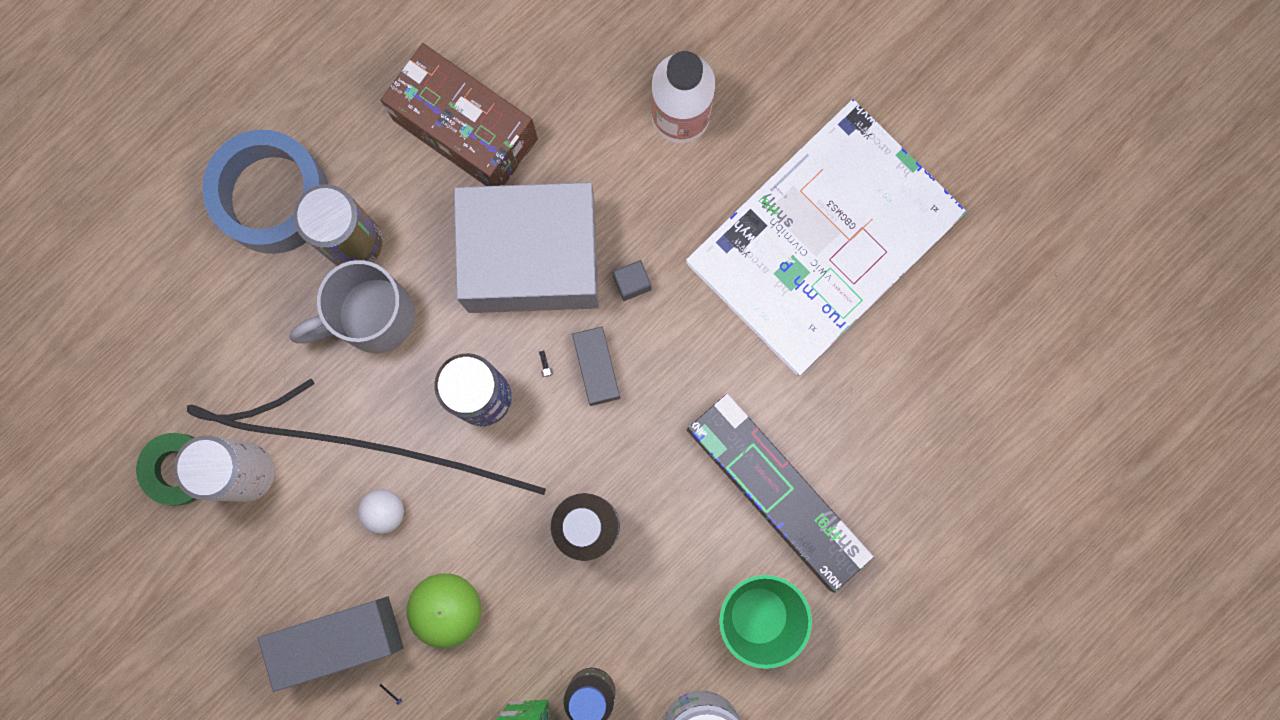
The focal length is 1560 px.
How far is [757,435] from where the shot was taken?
1.365 m

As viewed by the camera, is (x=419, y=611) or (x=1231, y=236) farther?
(x=1231, y=236)

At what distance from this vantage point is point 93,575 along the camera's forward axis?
139.4 centimetres

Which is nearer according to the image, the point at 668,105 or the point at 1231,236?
the point at 668,105

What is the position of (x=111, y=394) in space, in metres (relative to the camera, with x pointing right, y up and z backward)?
(-0.478, -0.031, -1.410)

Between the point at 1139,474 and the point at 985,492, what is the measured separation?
0.140 metres

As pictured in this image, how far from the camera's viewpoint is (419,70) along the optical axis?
136.2 centimetres

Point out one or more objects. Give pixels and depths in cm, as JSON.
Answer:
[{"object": "box", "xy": [460, 117], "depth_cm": 135.7}, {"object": "cup", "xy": [765, 621], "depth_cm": 138.4}]

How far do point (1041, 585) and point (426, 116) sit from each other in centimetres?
68.4

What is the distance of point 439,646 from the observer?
1345 mm

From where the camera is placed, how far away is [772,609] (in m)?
1.385

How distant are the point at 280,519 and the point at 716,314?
43.4 centimetres

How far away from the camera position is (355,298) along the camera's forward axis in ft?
4.639

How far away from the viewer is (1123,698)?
1.381 metres

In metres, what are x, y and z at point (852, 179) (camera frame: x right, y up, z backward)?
(0.192, 0.163, -1.410)

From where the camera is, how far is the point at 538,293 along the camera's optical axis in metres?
1.325

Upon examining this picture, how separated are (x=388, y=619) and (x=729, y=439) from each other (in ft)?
1.101
